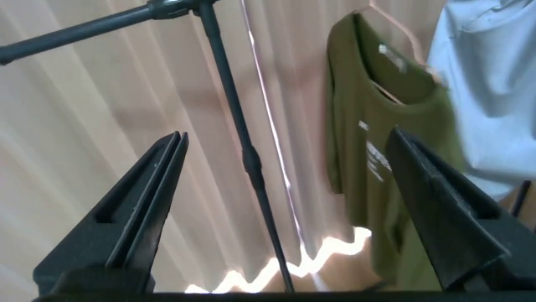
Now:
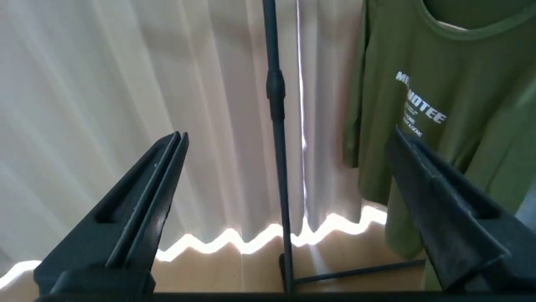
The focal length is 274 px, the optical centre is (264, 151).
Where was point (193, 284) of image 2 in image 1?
out of view
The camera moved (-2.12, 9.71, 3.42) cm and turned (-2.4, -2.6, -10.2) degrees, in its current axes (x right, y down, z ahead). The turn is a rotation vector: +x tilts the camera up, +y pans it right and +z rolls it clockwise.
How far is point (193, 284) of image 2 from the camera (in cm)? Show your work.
In image 1: out of view, so can't triangulate
Depth ~ 98.3 cm
